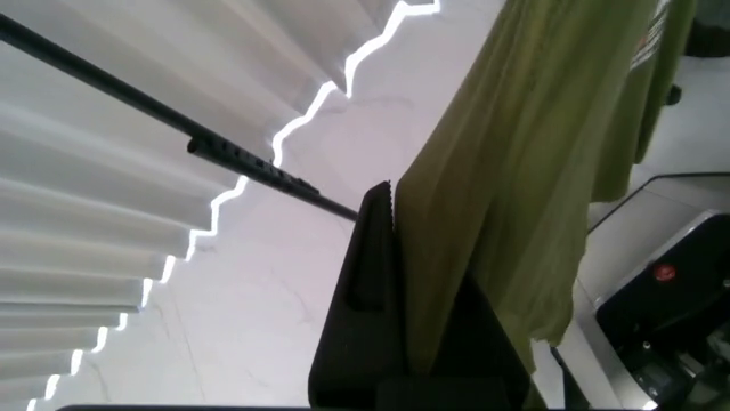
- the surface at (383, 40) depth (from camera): 4.4 ft
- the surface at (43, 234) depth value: 3.8 ft
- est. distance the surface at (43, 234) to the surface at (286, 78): 3.0 ft
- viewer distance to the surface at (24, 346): 4.9 ft
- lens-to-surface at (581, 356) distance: 2.1 ft
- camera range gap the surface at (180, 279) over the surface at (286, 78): 0.8 ft
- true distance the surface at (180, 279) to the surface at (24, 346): 2.2 ft
